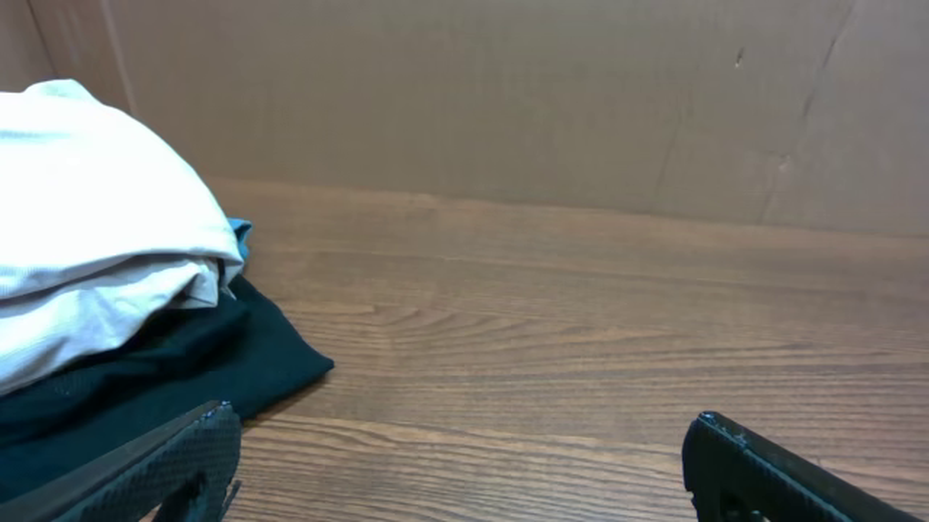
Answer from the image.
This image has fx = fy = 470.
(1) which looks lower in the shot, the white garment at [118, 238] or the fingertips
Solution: The fingertips
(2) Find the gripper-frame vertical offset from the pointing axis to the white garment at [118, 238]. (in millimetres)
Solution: Down by 23 millimeters
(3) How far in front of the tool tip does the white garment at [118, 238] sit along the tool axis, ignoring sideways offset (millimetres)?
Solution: 150 millimeters
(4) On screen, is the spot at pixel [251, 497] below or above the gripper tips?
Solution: Below
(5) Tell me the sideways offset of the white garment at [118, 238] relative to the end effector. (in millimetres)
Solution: Left by 179 millimeters
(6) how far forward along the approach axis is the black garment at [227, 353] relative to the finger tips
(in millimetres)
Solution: 166 millimeters
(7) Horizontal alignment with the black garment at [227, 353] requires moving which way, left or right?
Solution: Left
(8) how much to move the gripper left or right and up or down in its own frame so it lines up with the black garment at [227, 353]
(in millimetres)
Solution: Left by 149 millimeters; down by 107 millimeters
